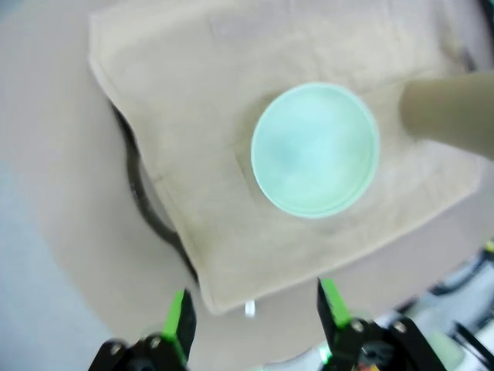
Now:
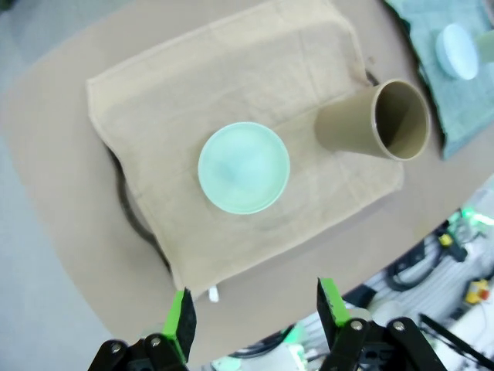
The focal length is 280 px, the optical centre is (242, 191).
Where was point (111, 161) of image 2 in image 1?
[119, 126]
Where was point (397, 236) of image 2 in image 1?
[459, 245]
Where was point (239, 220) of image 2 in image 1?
[295, 220]
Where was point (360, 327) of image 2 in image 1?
on the gripper
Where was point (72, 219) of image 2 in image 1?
[65, 206]
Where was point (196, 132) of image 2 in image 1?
[247, 93]
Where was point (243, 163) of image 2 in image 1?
[313, 143]
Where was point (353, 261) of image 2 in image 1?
[413, 272]
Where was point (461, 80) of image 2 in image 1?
out of view
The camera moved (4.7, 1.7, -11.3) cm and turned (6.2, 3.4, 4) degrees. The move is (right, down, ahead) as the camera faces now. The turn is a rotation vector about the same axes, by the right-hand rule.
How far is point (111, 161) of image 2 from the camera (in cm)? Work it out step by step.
Same point in image 1: (119, 126)
Lens distortion: too large to triangulate
Depth by eye ≈ 35.7 cm
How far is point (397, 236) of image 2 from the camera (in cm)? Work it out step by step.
Same point in image 1: (459, 245)
Lens distortion: too large to triangulate
Depth by eye ≈ 49.3 cm
